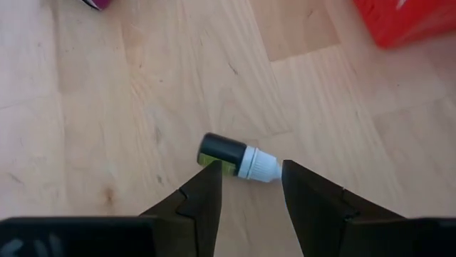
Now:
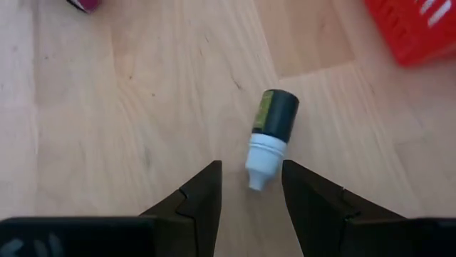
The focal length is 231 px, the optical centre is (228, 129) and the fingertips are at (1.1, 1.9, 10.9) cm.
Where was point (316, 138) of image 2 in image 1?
[304, 115]
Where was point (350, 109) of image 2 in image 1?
[334, 87]
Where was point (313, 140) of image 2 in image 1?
[301, 117]
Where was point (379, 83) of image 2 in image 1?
[360, 62]
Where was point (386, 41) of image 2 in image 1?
[366, 25]
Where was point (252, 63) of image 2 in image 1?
[246, 50]
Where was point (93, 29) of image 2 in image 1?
[106, 25]
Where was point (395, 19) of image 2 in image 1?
[371, 5]
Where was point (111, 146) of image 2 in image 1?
[126, 125]
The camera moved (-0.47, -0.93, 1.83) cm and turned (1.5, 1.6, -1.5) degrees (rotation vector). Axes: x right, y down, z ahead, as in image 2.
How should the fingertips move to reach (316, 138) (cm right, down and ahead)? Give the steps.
Same point in image 1: (304, 115)
Lens distortion: small
Corrected for the turn = (304, 115) rotated by (-1.5, -1.6, 1.5) degrees = (297, 123)
Disparity in x = 297 - 316 = -19 px
Pixels from centre = 297 - 228 = 69 px
Depth = (focal length * move right - pixels from centre * move ahead) / disparity = (231 * (-0.47) - 69 * 1.83) / (-19) = (-108.57 - 126.27) / (-19) = -234.84 / (-19) = 12.4 cm
Right of the camera = (x - centre x) * depth / focal length = (316 - 228) * 12.4 / 231 = 4.7 cm
Down from the camera = (y - centre y) * depth / focal length = (138 - 129) * 12.4 / 231 = 0.5 cm
From the fingertips = (right, down, depth) - fingertips = (4.7, 0.5, 12.4) - (1.1, 1.9, 10.9) = (3.6, -1.4, 1.5) cm
Would closing now pinch that exact spot? no
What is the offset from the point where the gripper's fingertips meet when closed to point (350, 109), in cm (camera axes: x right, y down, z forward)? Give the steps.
Same point in image 1: (334, 87)
Lens distortion: small
Corrected for the turn = (334, 87) rotated by (-1.5, -1.6, 1.5) degrees = (327, 96)
Disparity in x = 327 - 350 = -23 px
Pixels from centre = 327 - 228 = 99 px
Depth = (focal length * move right - pixels from centre * move ahead) / disparity = (231 * (-0.47) - 99 * 1.83) / (-23) = (-108.57 - 181.17) / (-23) = -289.74 / (-23) = 12.6 cm
Right of the camera = (x - centre x) * depth / focal length = (350 - 228) * 12.6 / 231 = 6.7 cm
Down from the camera = (y - centre y) * depth / focal length = (109 - 129) * 12.6 / 231 = -1.1 cm
From the fingertips = (right, down, depth) - fingertips = (6.7, -1.1, 12.6) - (1.1, 1.9, 10.9) = (5.6, -3.0, 1.7) cm
Would closing now pinch that exact spot? no
